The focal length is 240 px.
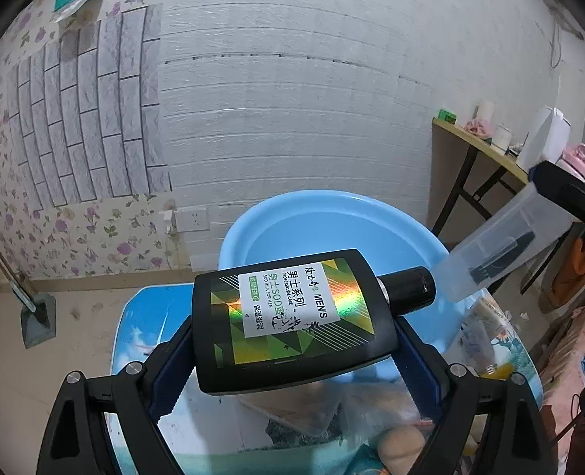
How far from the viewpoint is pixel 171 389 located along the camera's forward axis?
0.220 feet

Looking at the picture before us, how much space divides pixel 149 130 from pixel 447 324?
764 millimetres

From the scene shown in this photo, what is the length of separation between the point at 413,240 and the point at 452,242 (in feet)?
4.079

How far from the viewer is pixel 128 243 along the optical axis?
768 mm

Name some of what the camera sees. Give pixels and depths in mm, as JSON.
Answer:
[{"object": "black bottle", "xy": [293, 318], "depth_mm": 96}, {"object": "blue basin", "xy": [333, 231], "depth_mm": 339}, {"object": "table", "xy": [147, 325], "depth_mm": 245}]

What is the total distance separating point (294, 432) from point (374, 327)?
168 millimetres

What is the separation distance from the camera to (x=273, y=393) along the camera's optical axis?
0.191 m

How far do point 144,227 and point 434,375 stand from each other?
90.0cm

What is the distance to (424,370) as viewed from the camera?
0.210 feet

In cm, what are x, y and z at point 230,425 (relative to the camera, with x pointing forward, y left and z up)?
(17.1, 5.9, -17.6)

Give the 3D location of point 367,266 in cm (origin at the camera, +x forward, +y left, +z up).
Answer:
(11.2, -3.6, -1.4)

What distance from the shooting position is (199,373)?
0.259 ft

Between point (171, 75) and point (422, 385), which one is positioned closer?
point (422, 385)

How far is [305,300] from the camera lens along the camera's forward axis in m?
0.102

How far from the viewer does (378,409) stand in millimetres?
159

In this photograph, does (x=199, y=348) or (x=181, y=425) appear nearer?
(x=199, y=348)

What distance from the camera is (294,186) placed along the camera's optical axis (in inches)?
31.13

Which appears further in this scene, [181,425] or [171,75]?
[171,75]
